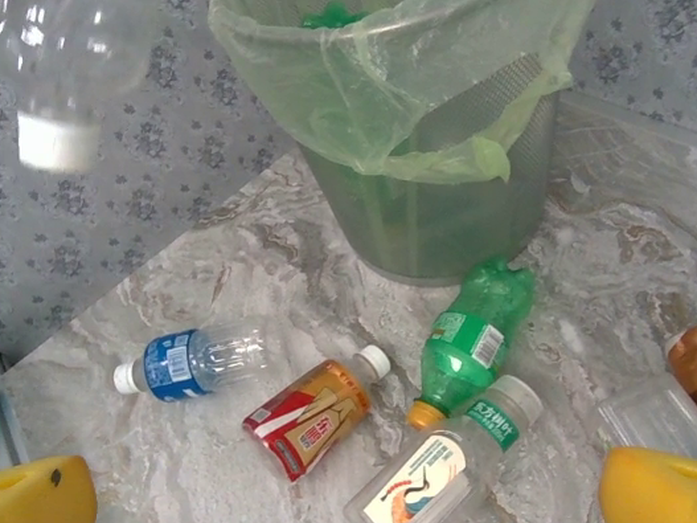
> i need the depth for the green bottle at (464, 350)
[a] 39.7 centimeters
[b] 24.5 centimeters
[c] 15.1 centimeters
[a]
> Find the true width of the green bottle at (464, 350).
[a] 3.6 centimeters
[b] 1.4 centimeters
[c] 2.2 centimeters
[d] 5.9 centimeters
[d]
